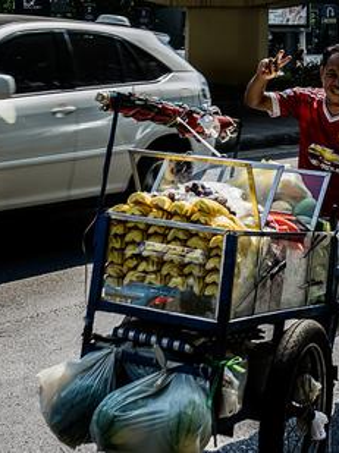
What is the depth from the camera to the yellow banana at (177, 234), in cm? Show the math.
Edges: (167, 234), (190, 234)
True span across the line of sight ≈ 8.3 cm
Apparent span = 190 − 167 = 23 px
Focal length ≈ 1040 px
Distance from the camera = focal length × true span / apparent span = 1040 × 8.3 / 23 = 375.3 cm
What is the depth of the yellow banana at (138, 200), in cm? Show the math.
Edges: (127, 198), (151, 200)
True span across the line of sight ≈ 9.2 cm
Apparent span = √((151 − 127)² + (200 − 198)²) = 24 px
Distance from the camera = focal length × true span / apparent span = 1040 × 9.2 / 24 = 398.7 cm
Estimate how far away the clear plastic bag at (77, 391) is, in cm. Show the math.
Edges: (76, 359), (76, 447)
True span across the line of sight ≈ 31.2 cm
Apparent span = 447 − 359 = 88 px
Distance from the camera = focal length × true span / apparent span = 1040 × 31.2 / 88 = 368.7 cm
